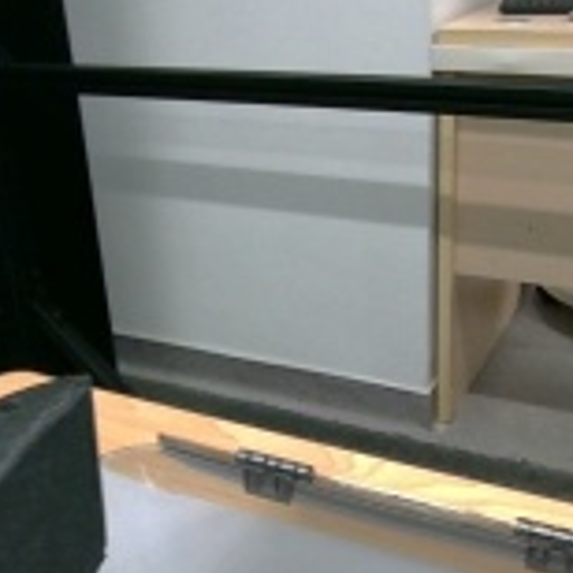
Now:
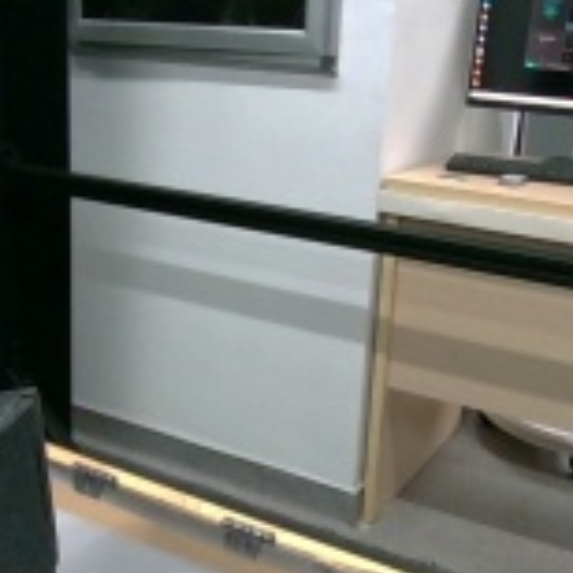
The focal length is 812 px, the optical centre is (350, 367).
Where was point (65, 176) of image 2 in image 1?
[67, 70]
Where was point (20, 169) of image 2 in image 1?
[12, 69]
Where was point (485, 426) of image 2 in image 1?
[546, 302]
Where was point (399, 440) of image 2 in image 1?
[468, 330]
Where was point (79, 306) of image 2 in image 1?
[98, 223]
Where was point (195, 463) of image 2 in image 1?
[248, 379]
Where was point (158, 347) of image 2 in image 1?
[191, 258]
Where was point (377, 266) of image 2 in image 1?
[435, 137]
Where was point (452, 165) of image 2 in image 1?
[506, 7]
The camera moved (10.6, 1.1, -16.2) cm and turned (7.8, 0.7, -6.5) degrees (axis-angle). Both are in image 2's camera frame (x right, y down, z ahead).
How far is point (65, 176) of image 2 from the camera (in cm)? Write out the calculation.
Match in image 1: (67, 70)
Lens distortion: small
With the camera's turn undone = (67, 70) rotated by (-7.8, -0.7, 6.5) degrees = (96, 160)
Shift in x = 96 - 65 = 31 px
Pixels from centre = 96 - 350 = -254 px
Depth = (focal length × move right - pixels from centre × move ahead) / shift = (812 × 10.6 - (-254) × (-16.2)) / 31 = (8607.2 - 4114.8) / 31 = 4492.4 / 31 = 144.9 cm
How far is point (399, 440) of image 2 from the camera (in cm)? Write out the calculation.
Match in image 1: (468, 330)
Lens distortion: small
With the camera's turn undone = (468, 330) rotated by (-7.8, -0.7, 6.5) degrees = (456, 454)
Shift in x = 456 - 399 = 57 px
Pixels from centre = 456 - 350 = 106 px
Depth = (focal length × move right - pixels from centre × move ahead) / shift = (812 × 10.6 - 106 × (-16.2)) / 57 = (8607.2 - (-1717.2)) / 57 = 10324.4 / 57 = 181.1 cm
